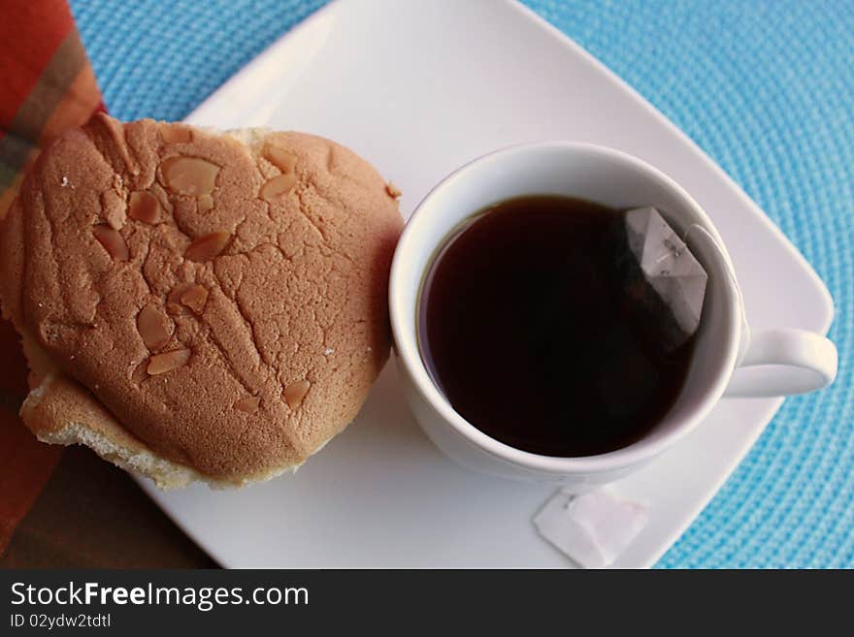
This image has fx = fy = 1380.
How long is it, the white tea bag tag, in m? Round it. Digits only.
0.03
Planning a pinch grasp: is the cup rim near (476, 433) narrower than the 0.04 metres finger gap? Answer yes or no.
No
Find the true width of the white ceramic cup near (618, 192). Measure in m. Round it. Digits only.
0.08
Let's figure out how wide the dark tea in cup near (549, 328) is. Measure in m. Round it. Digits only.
0.07
